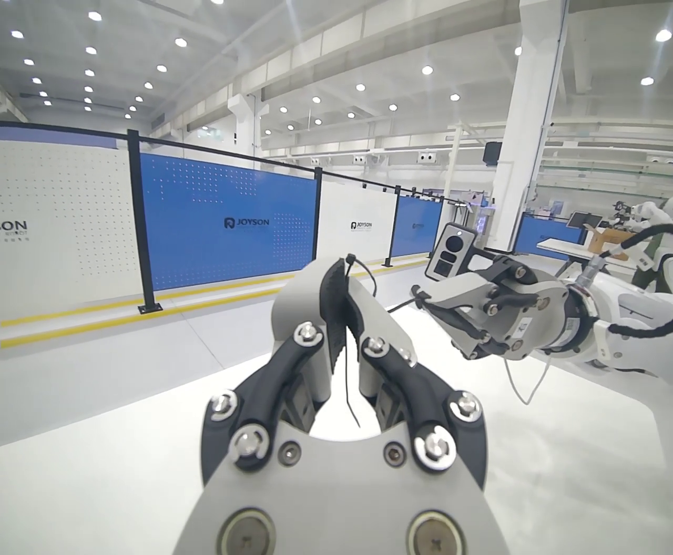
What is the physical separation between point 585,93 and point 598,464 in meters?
6.490

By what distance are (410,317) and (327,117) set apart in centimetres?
640.7

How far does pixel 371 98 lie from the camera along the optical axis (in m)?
5.253

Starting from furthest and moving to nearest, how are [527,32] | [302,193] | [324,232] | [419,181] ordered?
[419,181] > [527,32] > [324,232] > [302,193]

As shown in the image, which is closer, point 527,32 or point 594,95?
point 527,32

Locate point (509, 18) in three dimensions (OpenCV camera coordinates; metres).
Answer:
(2.550, -3.985, 3.429)

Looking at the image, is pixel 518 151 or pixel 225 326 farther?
pixel 518 151

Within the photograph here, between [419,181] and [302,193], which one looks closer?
[302,193]

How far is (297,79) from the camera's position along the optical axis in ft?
16.943

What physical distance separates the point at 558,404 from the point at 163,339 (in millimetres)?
1783

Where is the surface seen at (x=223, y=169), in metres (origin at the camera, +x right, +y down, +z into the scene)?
(-0.857, -0.779, 1.774)

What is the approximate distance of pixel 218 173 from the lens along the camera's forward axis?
176.2cm

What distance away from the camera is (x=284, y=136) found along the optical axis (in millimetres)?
5995

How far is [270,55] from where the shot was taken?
14.444 ft

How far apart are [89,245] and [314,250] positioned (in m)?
1.720

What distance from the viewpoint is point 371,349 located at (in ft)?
0.278

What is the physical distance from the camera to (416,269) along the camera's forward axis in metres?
3.613

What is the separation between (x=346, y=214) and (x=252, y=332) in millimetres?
1676

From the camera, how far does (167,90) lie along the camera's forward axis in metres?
5.179

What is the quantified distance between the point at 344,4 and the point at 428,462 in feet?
18.340

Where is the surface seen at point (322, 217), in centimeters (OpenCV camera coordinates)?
(-20.0, -61.5, 257.7)

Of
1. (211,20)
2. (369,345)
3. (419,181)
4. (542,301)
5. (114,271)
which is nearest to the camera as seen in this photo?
(369,345)

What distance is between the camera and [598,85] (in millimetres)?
3766
